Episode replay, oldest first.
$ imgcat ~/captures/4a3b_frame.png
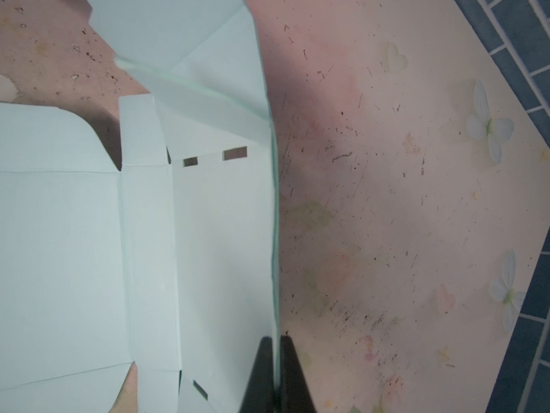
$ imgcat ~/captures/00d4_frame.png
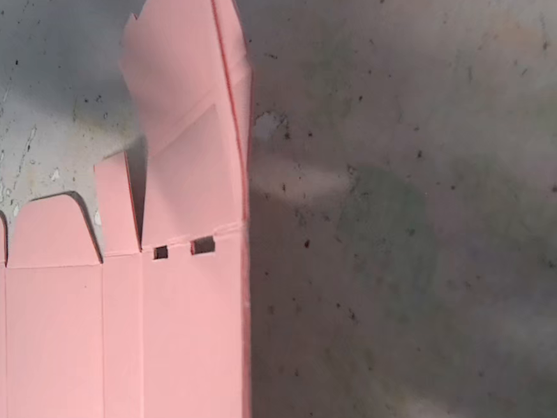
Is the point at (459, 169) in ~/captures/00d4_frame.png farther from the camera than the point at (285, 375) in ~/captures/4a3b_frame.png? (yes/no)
yes
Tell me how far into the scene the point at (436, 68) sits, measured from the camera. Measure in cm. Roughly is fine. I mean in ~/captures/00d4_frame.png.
~15 cm
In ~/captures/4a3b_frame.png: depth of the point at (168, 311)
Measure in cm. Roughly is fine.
~17 cm
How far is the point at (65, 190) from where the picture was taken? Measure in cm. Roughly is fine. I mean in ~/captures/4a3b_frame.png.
~16 cm
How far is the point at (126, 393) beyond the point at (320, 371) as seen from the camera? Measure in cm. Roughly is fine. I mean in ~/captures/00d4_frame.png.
~3 cm
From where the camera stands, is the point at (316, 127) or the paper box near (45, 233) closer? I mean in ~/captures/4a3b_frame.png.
the paper box near (45, 233)
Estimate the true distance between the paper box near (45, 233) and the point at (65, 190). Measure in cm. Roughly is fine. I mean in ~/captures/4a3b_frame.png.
~3 cm
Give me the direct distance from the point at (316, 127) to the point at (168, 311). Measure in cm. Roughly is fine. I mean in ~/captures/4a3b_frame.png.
~22 cm
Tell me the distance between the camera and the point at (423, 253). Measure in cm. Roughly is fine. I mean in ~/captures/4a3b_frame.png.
~30 cm
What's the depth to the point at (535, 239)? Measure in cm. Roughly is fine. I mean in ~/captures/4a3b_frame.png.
~39 cm
